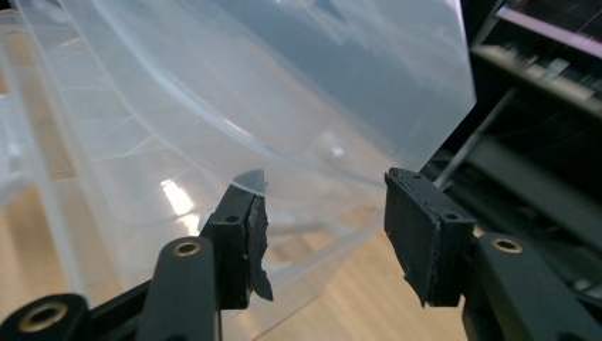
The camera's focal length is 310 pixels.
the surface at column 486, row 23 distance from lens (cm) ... 118.8
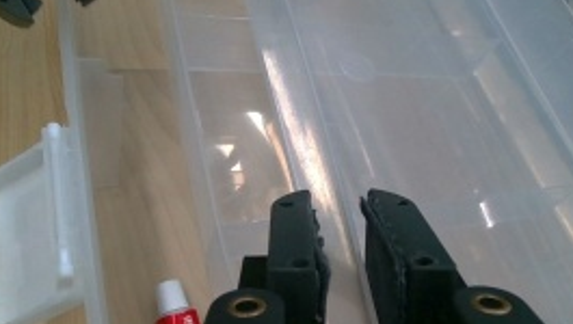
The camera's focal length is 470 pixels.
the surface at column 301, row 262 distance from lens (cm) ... 8.1
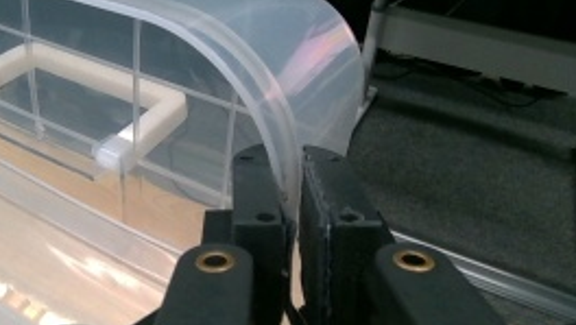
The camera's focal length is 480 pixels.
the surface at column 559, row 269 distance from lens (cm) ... 128.7
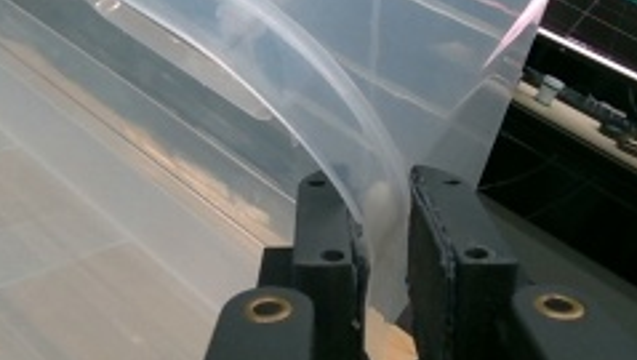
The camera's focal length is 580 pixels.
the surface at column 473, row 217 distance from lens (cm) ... 8.8
